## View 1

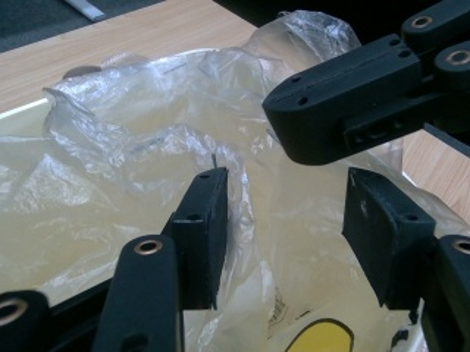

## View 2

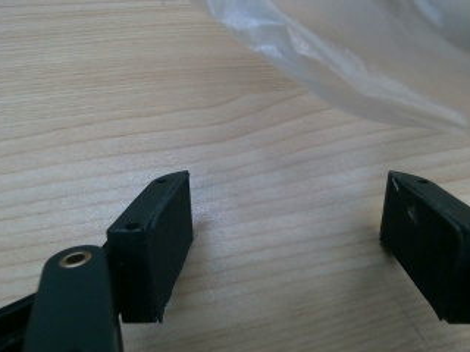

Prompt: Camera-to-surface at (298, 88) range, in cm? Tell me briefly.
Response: It's about 13.7 cm away.

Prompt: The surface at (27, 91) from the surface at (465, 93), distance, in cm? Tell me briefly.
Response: About 19.4 cm apart.

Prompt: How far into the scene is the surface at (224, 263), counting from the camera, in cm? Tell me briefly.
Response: 10.3 cm from the camera.

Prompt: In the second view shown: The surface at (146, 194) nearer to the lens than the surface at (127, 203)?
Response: yes

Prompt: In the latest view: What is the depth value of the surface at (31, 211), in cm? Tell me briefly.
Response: It's about 11.6 cm away.

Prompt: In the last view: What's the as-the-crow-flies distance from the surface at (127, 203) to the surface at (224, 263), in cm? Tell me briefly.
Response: Approximately 4.1 cm.

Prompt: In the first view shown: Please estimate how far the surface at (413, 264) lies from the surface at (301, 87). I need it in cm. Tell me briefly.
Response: Roughly 5.3 cm in a straight line.

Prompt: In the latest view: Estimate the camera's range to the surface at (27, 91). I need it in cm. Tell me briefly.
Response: 14.7 cm.

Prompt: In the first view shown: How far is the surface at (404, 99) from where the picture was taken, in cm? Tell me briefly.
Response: Roughly 7.5 cm from the viewpoint.

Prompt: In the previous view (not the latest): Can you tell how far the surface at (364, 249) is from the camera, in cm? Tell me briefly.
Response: Depth: 8.7 cm.

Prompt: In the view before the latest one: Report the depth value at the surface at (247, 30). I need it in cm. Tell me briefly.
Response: It's 46.5 cm away.

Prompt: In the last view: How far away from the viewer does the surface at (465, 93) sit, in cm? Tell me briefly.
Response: The surface at (465, 93) sits about 13.3 cm away.

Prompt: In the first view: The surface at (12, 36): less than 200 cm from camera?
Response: yes

